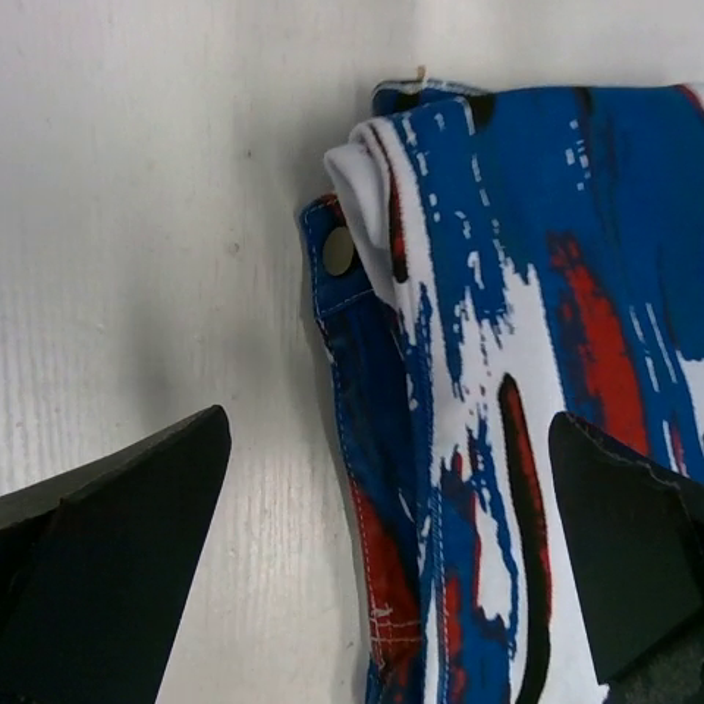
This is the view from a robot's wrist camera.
To align with the gripper, the metal button must be shifted in the image frame to the right.
Horizontal move in the image needed to bring the printed cloth at (568, 245) to the metal button: left.
